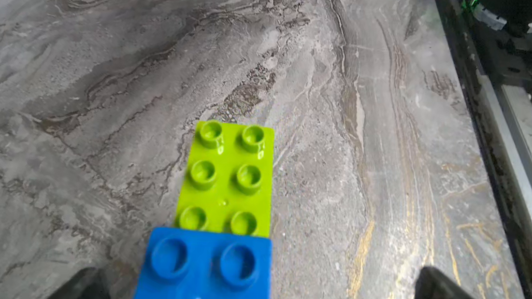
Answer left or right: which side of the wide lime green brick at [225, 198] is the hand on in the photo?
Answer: Right.
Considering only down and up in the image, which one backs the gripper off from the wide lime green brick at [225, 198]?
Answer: Down.
